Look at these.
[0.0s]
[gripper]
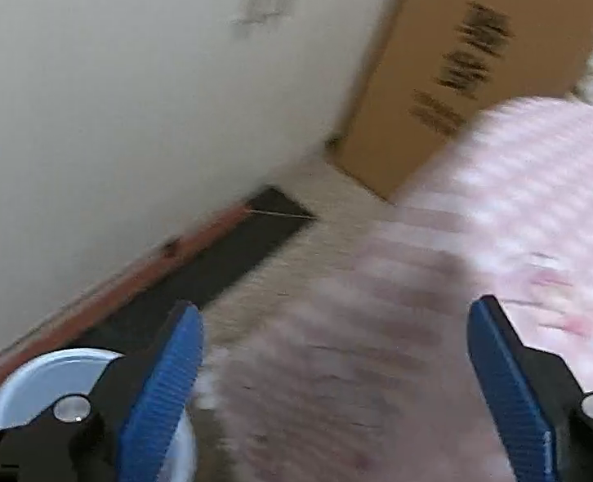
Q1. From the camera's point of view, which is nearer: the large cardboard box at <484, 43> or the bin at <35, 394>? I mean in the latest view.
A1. The bin is closer.

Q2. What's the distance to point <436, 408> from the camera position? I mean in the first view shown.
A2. 23.7 cm from the camera.

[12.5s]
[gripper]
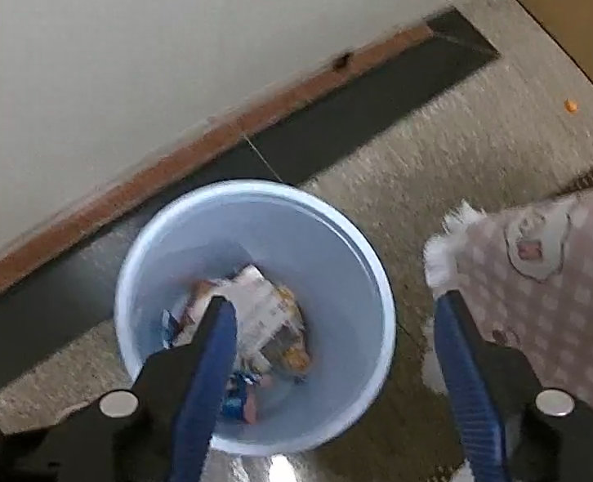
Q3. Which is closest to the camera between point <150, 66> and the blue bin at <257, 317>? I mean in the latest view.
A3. Point <150, 66> sits closer.

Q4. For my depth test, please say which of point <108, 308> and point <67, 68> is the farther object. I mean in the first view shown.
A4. Point <108, 308> is the more distant one.

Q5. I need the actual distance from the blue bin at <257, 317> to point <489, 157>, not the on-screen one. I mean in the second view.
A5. Straight line: 53.9 cm.

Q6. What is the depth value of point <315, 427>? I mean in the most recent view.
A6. 41.5 cm, roughly.

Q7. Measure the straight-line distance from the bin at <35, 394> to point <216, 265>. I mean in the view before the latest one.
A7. Estimated: 55.7 cm.

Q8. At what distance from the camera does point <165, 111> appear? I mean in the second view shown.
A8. Somewhere near 57.9 cm.

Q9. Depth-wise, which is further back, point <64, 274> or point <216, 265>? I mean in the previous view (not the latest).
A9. That's point <216, 265>.

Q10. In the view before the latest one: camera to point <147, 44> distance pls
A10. About 59.1 cm.

